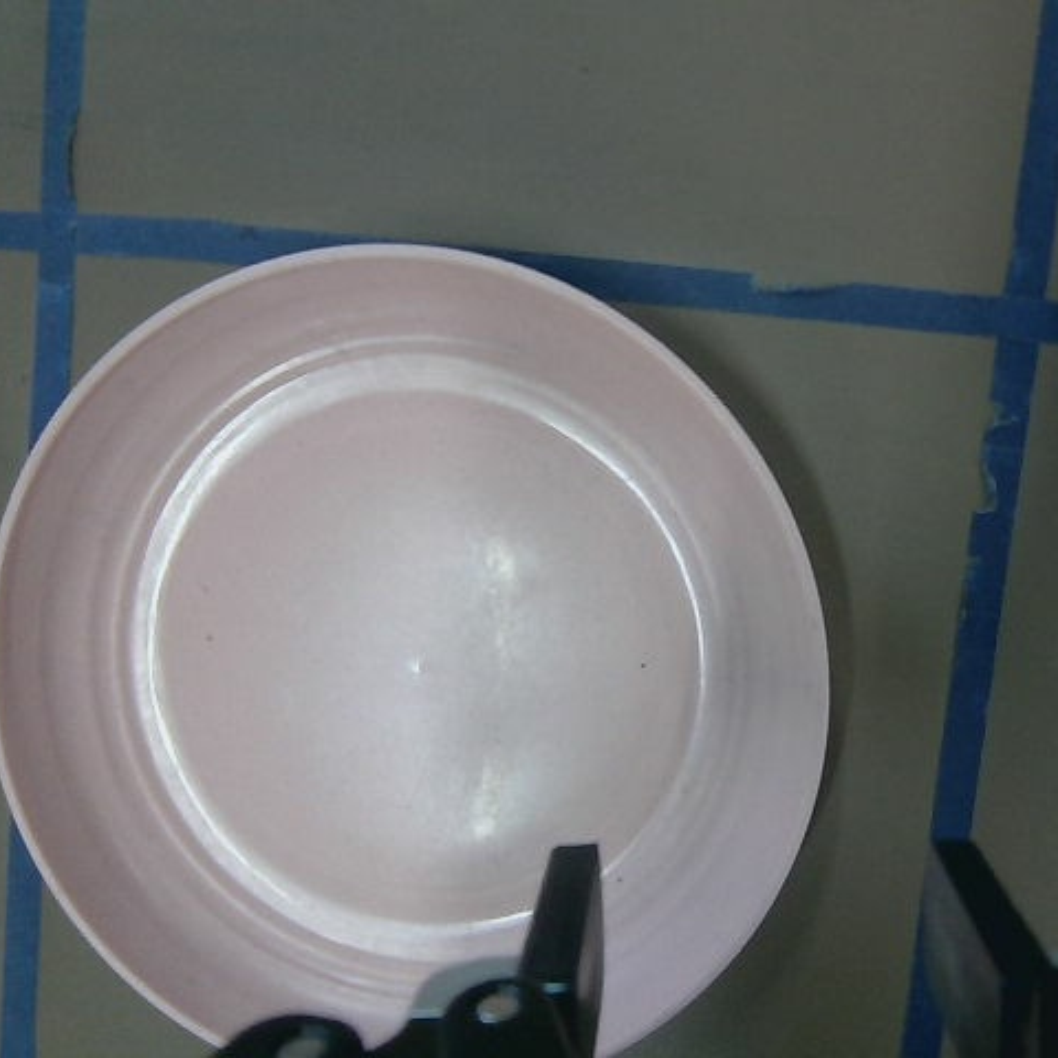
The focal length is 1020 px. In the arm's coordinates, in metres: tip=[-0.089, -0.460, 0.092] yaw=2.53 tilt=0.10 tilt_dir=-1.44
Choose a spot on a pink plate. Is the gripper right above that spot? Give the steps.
Pink plate: at (400, 583)
Spot straight below the gripper: (761, 755)
Gap right in the image ≈ -0.090 m
Gap up in the image ≈ 0.042 m
Image right, in the arm's axes = (cos(yaw), sin(yaw)) = (cos(2.53), sin(2.53)) = (-0.819, 0.574)
Image up, in the arm's axes = (-sin(yaw), cos(yaw)) = (-0.574, -0.819)
Move = gap right · image right + gap up · image up = -0.090 · (-0.819, 0.574) + 0.042 · (-0.574, -0.819) = (0.050, -0.086) m
Goal = tip + move = (-0.089, -0.460) + (0.050, -0.086) = (-0.039, -0.546) m
Length of the move = √(0.050² + (-0.086)²) = 0.099 m
Lined up (within 0.02 m)? 0.099 ≥ 0.02, so no
